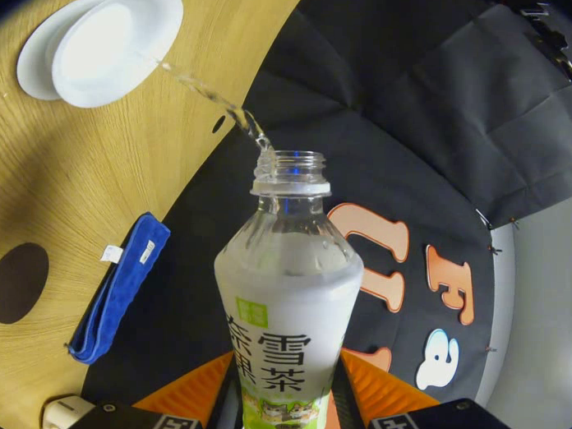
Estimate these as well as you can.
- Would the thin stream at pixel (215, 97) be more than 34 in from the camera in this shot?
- No
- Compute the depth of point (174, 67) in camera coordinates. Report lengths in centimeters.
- 22.2 cm
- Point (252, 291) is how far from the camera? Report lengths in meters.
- 0.077 m
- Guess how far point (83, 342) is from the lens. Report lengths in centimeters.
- 24.3 cm
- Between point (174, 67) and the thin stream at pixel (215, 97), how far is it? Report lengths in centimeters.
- 19.2 cm
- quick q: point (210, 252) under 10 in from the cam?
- No
